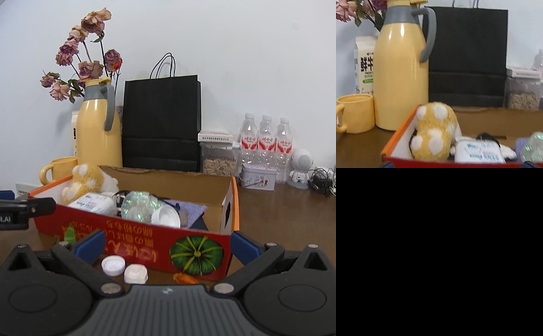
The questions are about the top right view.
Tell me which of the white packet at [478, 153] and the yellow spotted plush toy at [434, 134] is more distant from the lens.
the yellow spotted plush toy
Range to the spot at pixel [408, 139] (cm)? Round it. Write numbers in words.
twenty-eight centimetres
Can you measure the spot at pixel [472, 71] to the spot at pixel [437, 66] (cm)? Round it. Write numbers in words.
eleven centimetres
